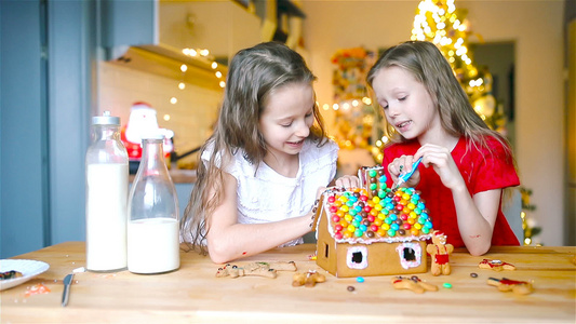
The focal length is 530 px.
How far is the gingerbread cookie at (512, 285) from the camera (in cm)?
81.7
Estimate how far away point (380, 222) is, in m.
0.941
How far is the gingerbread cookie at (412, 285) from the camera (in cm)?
83.5
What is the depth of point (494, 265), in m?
0.987
